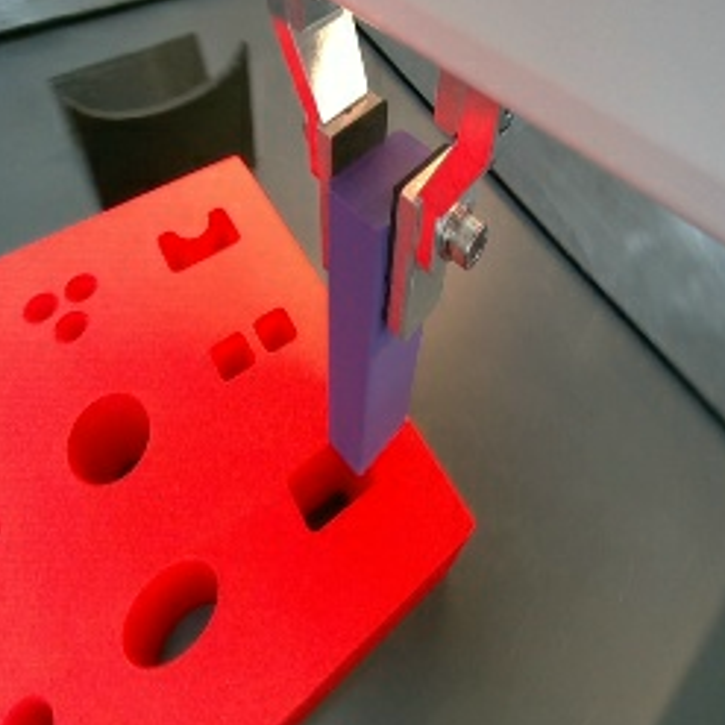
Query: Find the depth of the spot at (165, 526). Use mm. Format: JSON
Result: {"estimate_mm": 187}
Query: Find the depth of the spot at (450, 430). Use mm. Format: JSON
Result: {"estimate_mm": 282}
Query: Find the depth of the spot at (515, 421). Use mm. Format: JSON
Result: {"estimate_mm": 290}
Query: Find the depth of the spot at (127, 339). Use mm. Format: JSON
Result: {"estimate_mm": 226}
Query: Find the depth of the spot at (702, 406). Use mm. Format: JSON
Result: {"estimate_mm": 309}
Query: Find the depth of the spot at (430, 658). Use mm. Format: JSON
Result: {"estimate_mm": 222}
